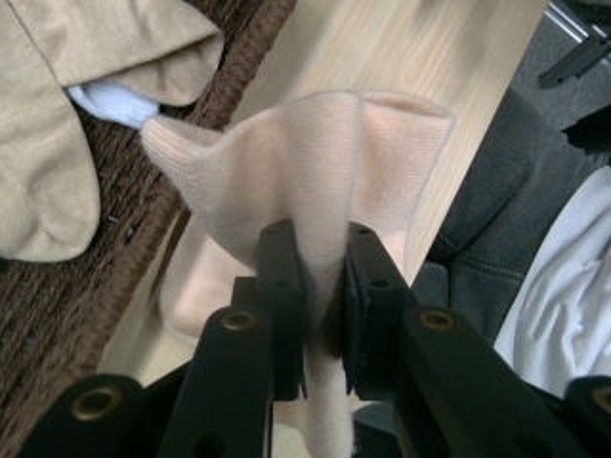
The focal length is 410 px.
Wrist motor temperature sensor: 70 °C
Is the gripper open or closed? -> The gripper is closed on the fabric between its fingers.
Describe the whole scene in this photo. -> A black gripper is holding a pale peach knitted item that looks like a sock, above a light wooden surface. On the left is a dark brown woven basket or mat with tan socks and a bit of whitish fabric on it. On the right are dark grey fabric that looks like trousers and some white cloth.
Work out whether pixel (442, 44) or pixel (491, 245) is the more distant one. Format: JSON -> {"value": "pixel (491, 245)"}
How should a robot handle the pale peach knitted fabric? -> Pinch it gently and lift it slowly so the soft knit doesn't snag or stretch.
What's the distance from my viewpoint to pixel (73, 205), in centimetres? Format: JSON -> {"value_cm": 20.9}
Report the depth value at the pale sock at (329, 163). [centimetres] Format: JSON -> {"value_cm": 8.9}
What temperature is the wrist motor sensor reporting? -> The wrist motor sensor is reporting 70 °C.
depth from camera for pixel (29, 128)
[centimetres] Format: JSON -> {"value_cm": 19.7}
